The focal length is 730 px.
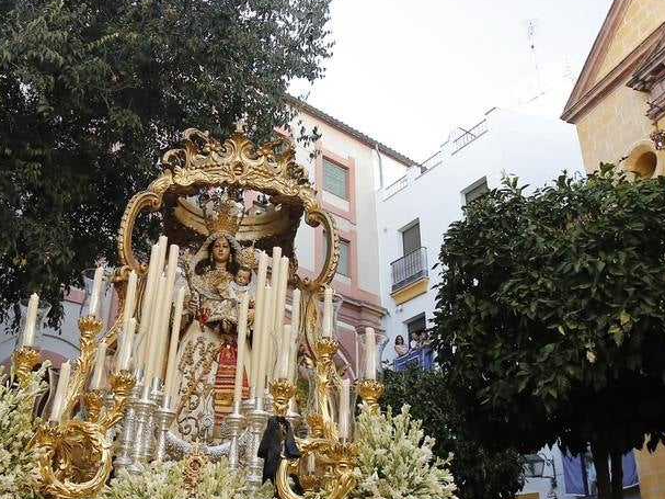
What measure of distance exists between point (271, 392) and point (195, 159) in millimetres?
2401

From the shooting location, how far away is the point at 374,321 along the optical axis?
2207 cm

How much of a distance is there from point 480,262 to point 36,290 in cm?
510

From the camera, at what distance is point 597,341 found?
7557 millimetres

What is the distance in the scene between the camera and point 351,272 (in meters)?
22.1

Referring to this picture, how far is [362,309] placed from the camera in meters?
21.7

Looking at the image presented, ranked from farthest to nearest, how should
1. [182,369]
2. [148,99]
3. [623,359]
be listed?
[148,99], [623,359], [182,369]

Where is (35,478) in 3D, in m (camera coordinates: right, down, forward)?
(-1.38, 1.07, 3.21)

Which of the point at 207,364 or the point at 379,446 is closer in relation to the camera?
the point at 379,446

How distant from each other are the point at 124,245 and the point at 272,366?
56.5 inches

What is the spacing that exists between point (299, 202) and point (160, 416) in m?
2.13

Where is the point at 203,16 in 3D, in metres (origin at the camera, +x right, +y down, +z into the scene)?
(-1.69, -2.97, 9.35)

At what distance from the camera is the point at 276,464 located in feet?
13.3

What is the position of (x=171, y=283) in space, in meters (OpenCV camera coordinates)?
(-1.01, 0.21, 4.42)

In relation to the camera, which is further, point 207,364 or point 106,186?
point 106,186

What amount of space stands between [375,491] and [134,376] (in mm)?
1465

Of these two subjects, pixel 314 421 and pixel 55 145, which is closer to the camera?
pixel 314 421

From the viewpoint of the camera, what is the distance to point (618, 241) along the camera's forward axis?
810cm

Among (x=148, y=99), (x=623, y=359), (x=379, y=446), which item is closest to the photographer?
(x=379, y=446)

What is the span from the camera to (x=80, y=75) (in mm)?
7680

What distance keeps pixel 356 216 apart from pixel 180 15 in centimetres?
1459

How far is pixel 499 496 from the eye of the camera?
1444 centimetres

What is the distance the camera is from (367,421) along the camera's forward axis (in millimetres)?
3732
